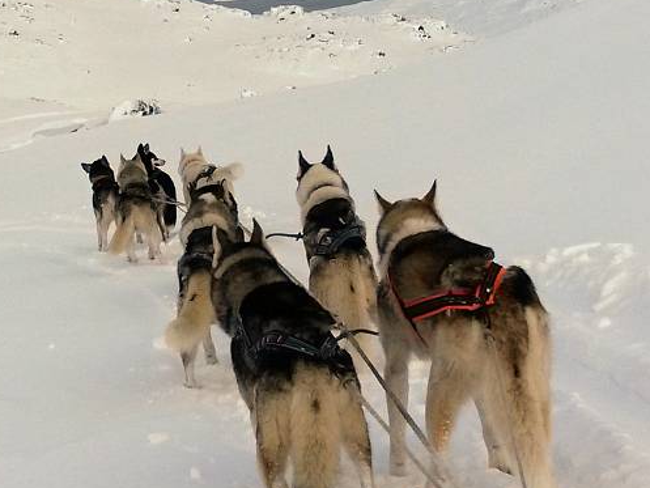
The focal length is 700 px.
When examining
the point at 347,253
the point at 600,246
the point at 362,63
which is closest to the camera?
the point at 347,253

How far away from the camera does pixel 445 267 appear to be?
3.70 m

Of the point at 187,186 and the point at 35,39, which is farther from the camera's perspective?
the point at 35,39

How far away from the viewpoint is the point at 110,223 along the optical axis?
1091 cm

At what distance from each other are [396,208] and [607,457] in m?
1.93

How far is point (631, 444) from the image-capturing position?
13.5 ft

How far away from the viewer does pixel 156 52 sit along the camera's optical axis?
6581 cm

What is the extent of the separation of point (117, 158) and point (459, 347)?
15.3m

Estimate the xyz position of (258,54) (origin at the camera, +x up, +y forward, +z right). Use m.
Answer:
(17.74, 63.84, -6.21)

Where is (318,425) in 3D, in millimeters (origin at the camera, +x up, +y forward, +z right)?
(-862, 3420, -35)

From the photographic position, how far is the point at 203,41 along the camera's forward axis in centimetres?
7070

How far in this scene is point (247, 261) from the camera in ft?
15.2

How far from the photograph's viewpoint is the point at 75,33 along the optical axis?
224ft

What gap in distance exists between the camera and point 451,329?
3.56 meters

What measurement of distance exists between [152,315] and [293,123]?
30.3ft

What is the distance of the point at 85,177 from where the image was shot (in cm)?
1560

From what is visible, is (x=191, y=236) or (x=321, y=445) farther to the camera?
(x=191, y=236)

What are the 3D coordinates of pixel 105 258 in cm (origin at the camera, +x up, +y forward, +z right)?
(-21, 1025, -327)

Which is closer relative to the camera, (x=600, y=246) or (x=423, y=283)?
(x=423, y=283)

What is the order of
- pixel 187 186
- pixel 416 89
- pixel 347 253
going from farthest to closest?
pixel 416 89, pixel 187 186, pixel 347 253

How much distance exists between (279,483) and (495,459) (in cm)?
130

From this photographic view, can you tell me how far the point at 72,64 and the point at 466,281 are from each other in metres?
61.8

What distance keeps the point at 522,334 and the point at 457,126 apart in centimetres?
979
